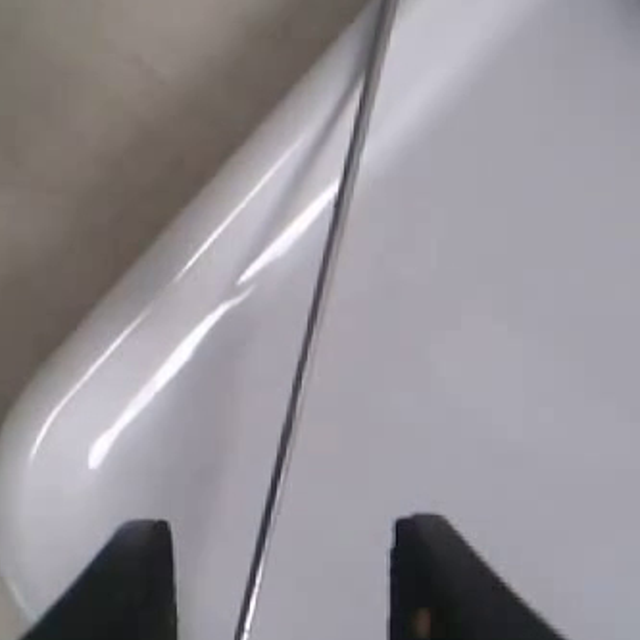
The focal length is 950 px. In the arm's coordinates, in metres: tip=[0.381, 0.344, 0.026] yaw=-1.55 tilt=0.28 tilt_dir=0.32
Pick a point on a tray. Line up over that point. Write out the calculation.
Tray: pixel (608, 337)
Where the gripper would land: (298, 505)
Error right in the picture ≈ 0.050 m
Error up in the picture ≈ 0.030 m
Picture right, in the arm's axes = (cos(yaw), sin(yaw)) = (cos(-1.55), sin(-1.55)) = (0.021, -1.000)
Picture up, in the arm's axes = (-sin(yaw), cos(yaw)) = (1.000, 0.021)
Move = error right × picture right + error up × picture up = 0.050 × (0.021, -1.000) + 0.030 × (1.000, 0.021) = (0.031, -0.049) m
Goal = tip + move = (0.381, 0.344) + (0.031, -0.049) = (0.412, 0.295) m
Length of the move = √(0.031² + (-0.049)²) = 0.058 m
Lined up before moving (within 0.02 m)? 0.058 ≥ 0.02, so no
